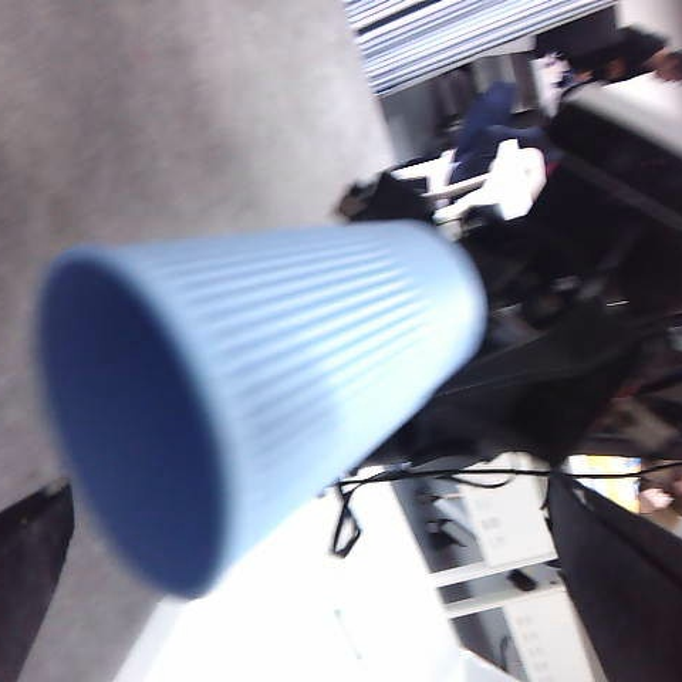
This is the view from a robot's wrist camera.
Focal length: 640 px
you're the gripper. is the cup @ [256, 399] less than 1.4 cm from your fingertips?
no

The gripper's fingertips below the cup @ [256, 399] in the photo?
yes

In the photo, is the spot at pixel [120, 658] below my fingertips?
yes

